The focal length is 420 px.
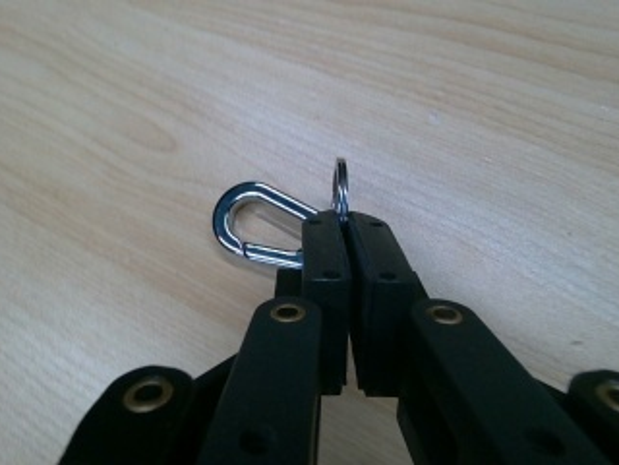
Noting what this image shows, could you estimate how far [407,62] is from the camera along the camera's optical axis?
0.147 metres

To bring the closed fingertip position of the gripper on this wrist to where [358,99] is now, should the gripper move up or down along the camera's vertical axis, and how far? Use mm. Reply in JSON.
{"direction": "up", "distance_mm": 52}

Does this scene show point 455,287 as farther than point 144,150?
No

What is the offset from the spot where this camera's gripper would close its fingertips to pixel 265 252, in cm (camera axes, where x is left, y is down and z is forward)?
(2.1, 0.0, 1.3)

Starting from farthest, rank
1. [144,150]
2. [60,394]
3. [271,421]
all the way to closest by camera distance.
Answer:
[144,150] → [60,394] → [271,421]

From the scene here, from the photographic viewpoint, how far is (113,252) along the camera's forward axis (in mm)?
130

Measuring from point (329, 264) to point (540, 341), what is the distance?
7.2 cm

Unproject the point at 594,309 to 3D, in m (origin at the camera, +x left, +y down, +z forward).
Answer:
(-0.079, 0.021, 0.116)

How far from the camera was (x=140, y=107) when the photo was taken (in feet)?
0.486

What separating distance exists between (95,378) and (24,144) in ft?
0.287

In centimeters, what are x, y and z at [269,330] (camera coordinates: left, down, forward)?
(0.6, 1.6, 6.8)

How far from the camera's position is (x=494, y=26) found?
150 millimetres

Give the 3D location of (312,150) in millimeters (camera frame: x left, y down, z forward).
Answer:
(-1, -27, 138)

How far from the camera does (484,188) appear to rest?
130 millimetres

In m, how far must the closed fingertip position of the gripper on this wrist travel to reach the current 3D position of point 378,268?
0.034

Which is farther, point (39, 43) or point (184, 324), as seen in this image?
point (39, 43)

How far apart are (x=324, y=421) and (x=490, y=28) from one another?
143mm

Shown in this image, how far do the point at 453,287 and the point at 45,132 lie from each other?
0.146 metres

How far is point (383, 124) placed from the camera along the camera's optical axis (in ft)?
0.457

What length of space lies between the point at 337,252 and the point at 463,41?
4.24 inches

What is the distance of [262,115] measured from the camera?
0.144 metres

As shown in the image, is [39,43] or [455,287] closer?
[455,287]

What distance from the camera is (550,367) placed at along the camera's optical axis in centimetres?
11.2

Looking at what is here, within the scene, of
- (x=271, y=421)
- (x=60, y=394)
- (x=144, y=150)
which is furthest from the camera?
(x=144, y=150)

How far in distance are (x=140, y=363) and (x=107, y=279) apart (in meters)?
0.028

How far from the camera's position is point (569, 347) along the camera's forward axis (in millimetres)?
113

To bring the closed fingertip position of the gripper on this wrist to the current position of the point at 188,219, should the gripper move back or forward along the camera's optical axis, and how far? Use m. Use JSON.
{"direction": "forward", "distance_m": 0.020}
